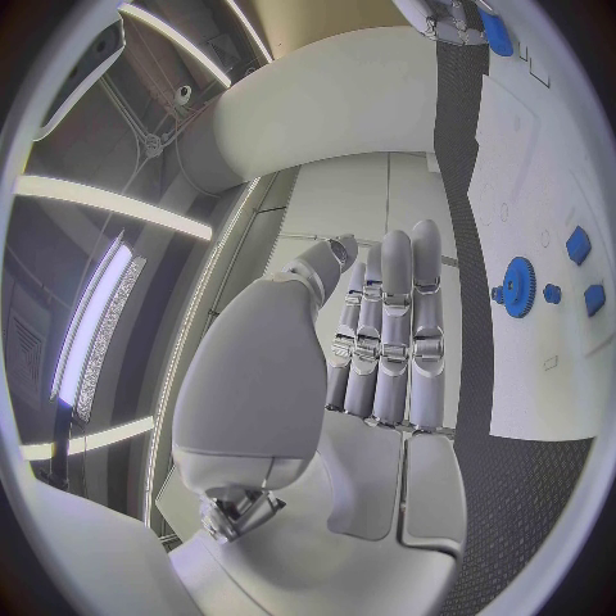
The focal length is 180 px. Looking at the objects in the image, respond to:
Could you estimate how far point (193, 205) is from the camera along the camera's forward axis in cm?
162.1

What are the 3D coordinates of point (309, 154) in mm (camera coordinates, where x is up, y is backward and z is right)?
(1102, -1315, -12)

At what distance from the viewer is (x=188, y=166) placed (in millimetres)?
1425

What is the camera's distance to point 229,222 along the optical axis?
1661 mm

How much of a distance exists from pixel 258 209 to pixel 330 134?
1312 millimetres

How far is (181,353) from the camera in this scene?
1.413 metres

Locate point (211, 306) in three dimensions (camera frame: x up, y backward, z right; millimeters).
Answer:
(36, -1701, -1077)

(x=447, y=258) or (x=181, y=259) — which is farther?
(x=181, y=259)

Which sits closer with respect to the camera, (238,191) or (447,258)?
(447,258)

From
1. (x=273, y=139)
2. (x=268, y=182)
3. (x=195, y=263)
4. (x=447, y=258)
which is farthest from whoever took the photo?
(x=268, y=182)

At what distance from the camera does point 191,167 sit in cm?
144.3

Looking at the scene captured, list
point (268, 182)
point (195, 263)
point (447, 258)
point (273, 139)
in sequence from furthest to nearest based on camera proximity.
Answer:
point (268, 182) → point (195, 263) → point (273, 139) → point (447, 258)

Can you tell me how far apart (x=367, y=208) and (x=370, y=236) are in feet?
0.756

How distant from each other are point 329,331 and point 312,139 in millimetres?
1250

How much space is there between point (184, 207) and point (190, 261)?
52.1cm

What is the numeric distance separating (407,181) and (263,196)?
1.838 meters

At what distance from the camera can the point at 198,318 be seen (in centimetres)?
157.7

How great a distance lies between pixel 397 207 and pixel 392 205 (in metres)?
0.041

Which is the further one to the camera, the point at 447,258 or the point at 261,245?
the point at 261,245

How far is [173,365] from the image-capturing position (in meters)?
1.310

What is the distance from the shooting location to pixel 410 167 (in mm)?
1249

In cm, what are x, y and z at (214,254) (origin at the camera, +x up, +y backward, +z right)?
(46.4, -162.7, -100.3)

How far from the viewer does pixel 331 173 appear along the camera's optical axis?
1476mm
